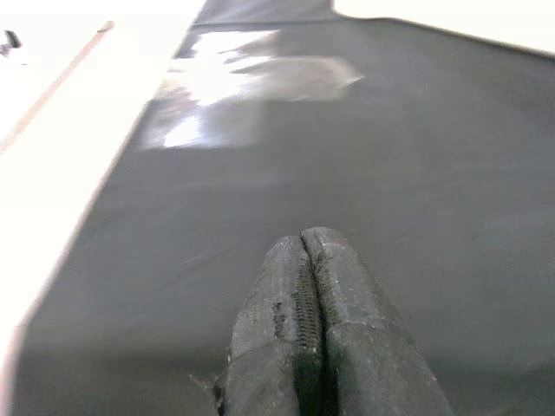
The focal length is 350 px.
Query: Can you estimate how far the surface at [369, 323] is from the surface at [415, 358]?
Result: Roughly 9 millimeters.
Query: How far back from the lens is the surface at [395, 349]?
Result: About 60 millimeters from the camera.
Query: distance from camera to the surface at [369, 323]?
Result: Depth: 64 millimeters.
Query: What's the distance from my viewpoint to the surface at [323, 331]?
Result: 62 millimeters.
